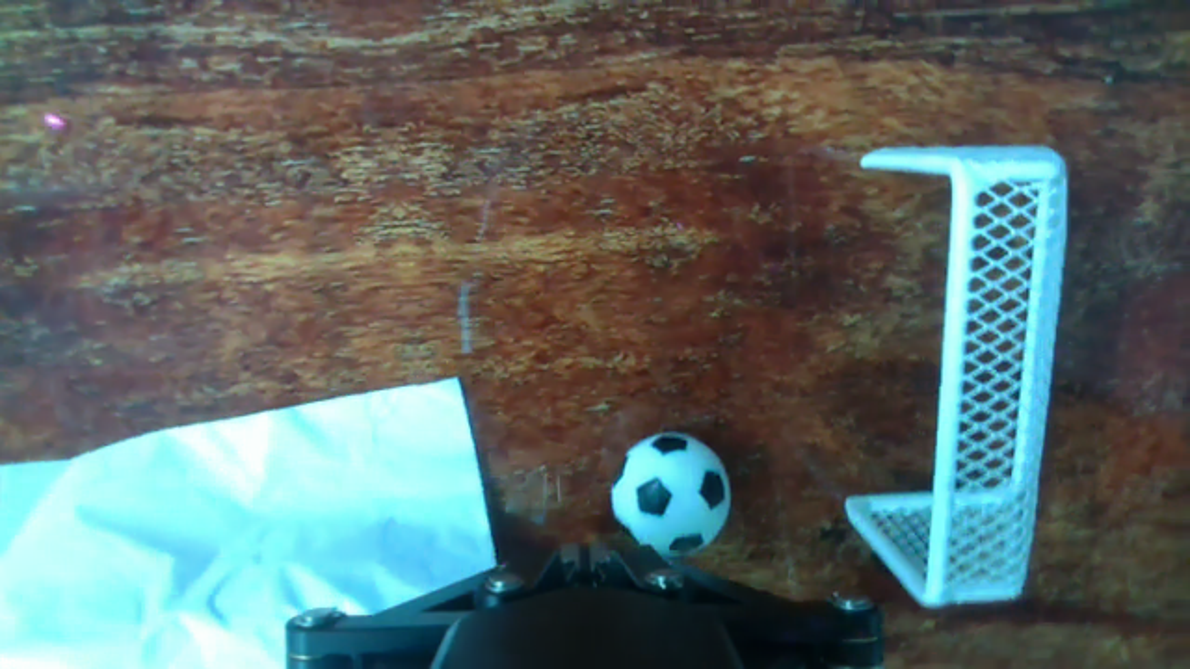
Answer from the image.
| true width of the soccer ball | 1.4 in. |
| distance from camera to the soccer ball | 9.5 in. |
